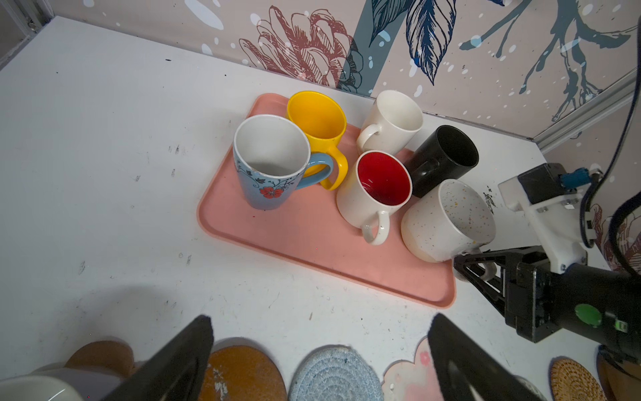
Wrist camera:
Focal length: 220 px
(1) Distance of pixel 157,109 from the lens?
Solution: About 13.6 inches from the camera.
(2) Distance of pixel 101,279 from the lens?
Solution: About 9.2 inches from the camera.
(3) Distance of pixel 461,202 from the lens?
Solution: About 13.2 inches from the camera.
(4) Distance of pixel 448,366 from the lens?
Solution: About 3.2 inches from the camera.
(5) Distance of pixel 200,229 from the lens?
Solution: About 11.2 inches from the camera.
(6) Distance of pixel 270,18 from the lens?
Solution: About 16.6 inches from the camera.
